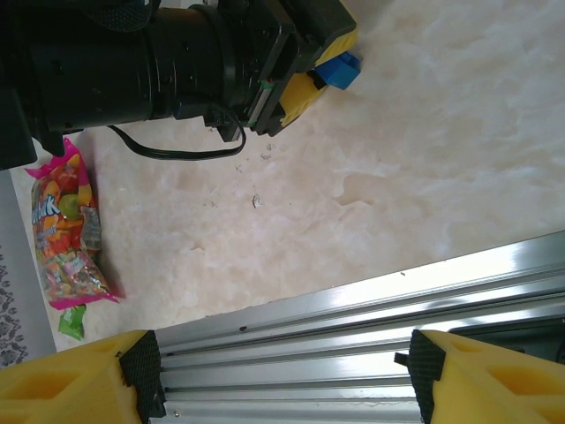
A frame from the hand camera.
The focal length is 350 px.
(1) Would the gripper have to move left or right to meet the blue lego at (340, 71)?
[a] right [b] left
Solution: a
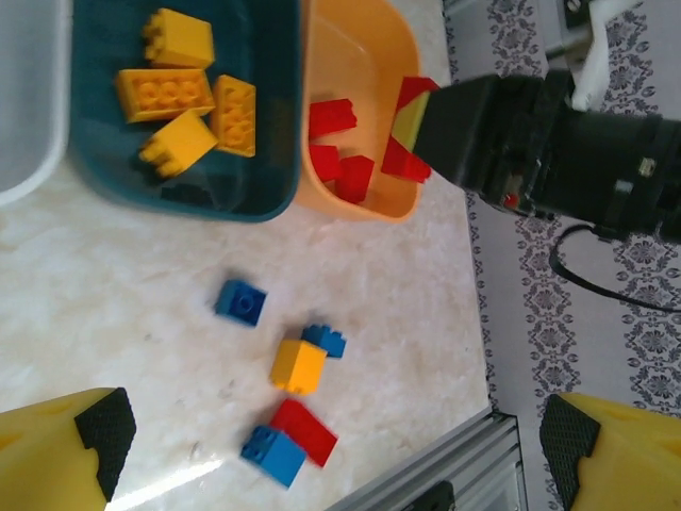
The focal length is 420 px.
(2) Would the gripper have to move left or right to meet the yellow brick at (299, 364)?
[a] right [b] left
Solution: b
